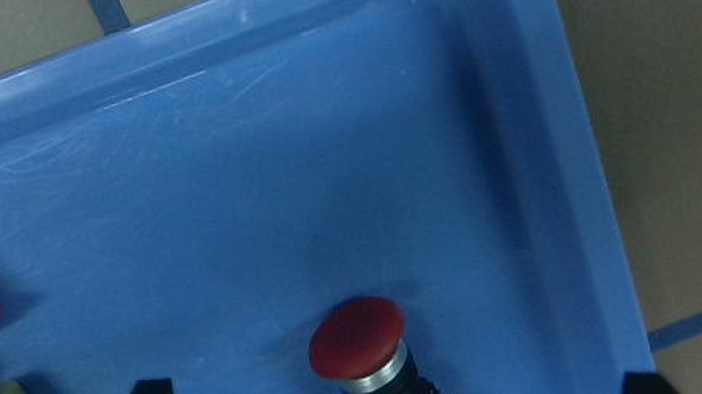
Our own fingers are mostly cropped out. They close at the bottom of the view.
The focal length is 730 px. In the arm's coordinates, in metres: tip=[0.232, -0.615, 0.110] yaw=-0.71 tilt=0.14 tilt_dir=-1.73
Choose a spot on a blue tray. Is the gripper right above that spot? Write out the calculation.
Blue tray: at (354, 125)
Spot straight below the gripper: (345, 204)
Gap right in the image ≈ 0.004 m
Gap up in the image ≈ 0.031 m
Image right, in the arm's axes = (cos(yaw), sin(yaw)) = (cos(-0.71), sin(-0.71)) = (0.758, -0.652)
Image up, in the arm's axes = (-sin(yaw), cos(yaw)) = (0.652, 0.758)
Move = gap right * image right + gap up * image up = 0.004 * (0.758, -0.652) + 0.031 * (0.652, 0.758) = (0.023, 0.021) m
New position = tip + move = (0.232, -0.615) + (0.023, 0.021) = (0.255, -0.594) m
Length of the move = sqrt(0.023^2 + 0.021^2) = 0.031 m
Lined up (within 0.02 m)? 0.031 >= 0.02, so no
